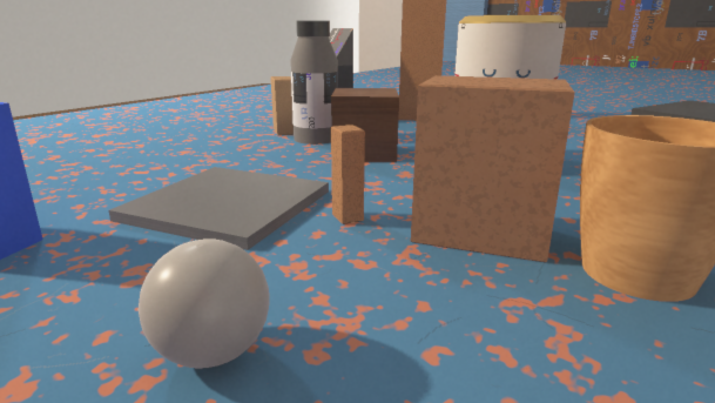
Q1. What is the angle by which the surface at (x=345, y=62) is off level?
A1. About 90°

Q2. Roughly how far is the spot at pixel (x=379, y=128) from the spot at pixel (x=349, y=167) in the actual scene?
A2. About 12.5 cm

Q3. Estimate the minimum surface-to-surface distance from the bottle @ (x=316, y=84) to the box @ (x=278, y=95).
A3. About 0.7 cm

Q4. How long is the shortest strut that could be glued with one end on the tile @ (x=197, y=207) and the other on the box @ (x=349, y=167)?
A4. About 1.9 cm

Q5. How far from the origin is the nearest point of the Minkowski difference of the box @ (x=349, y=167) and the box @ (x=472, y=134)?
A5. About 3.1 cm

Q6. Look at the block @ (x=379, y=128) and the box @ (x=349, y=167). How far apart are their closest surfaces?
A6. About 10.6 cm

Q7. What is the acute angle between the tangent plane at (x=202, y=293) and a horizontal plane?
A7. About 50°

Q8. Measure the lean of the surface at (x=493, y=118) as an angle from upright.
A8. About 0°

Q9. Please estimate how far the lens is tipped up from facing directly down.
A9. About 69°

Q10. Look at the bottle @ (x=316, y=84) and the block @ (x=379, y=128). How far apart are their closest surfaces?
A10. About 1.4 cm

